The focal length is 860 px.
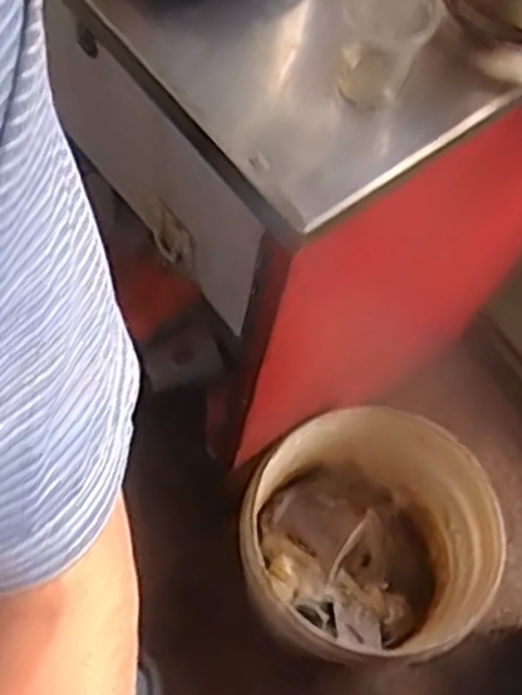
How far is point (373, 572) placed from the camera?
3.495 feet

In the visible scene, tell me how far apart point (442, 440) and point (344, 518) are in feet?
0.712

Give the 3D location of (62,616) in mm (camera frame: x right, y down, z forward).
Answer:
(-65, 88, 271)

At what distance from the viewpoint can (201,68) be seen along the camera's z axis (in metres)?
0.527

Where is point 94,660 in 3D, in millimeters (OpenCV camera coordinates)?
(-55, 104, 276)

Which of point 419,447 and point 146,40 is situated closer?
point 146,40

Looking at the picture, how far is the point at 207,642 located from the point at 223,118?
30.28 inches

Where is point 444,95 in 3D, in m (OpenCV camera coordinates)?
(0.114, -0.157, 0.575)

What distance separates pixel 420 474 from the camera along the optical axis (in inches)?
39.11

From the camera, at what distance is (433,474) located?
0.979m

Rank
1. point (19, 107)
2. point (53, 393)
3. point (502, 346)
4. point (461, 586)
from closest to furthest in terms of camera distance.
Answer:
1. point (19, 107)
2. point (53, 393)
3. point (461, 586)
4. point (502, 346)

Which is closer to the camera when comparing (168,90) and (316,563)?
(168,90)

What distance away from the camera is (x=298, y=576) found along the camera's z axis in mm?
1054

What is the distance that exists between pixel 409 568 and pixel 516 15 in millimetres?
779

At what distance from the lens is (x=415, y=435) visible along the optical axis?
0.976 meters

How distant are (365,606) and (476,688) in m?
0.154

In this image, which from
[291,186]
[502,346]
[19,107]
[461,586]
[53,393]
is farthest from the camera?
[502,346]

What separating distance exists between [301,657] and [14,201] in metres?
0.950

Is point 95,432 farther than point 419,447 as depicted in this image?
No

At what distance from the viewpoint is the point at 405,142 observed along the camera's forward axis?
0.599 m

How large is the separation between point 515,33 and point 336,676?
79.2 cm

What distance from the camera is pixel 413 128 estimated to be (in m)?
0.597

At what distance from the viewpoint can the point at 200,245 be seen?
63.2 centimetres
